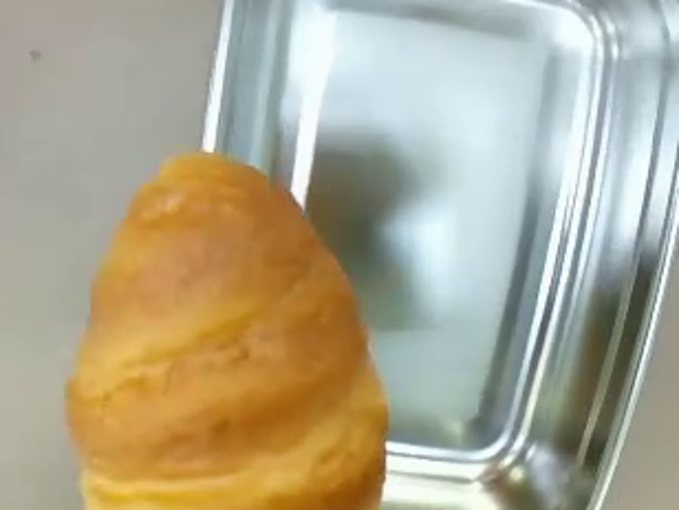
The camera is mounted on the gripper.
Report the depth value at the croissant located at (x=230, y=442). ~97 millimetres
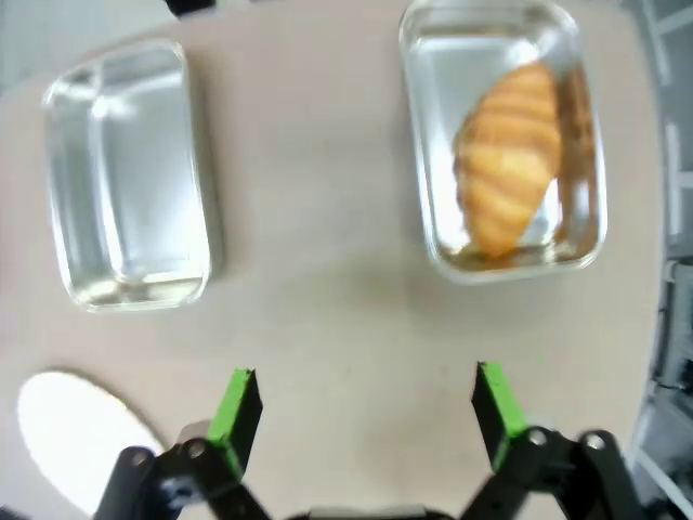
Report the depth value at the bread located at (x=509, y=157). ~224 millimetres
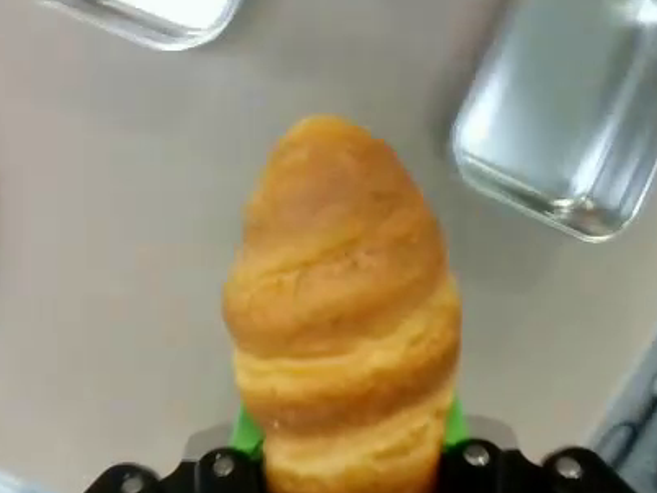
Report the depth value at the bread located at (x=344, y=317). ~99 millimetres
